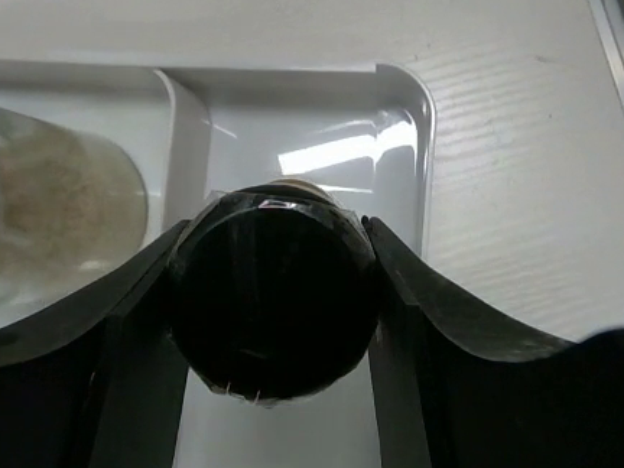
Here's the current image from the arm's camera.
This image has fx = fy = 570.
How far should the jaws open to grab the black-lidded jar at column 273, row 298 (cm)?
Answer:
Maybe 4.3 centimetres.
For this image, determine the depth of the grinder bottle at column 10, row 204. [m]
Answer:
I'd estimate 0.143 metres.
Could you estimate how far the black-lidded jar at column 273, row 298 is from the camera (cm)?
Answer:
11.0 centimetres, roughly.
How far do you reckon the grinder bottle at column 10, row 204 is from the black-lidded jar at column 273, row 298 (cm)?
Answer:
Straight line: 7.7 centimetres.
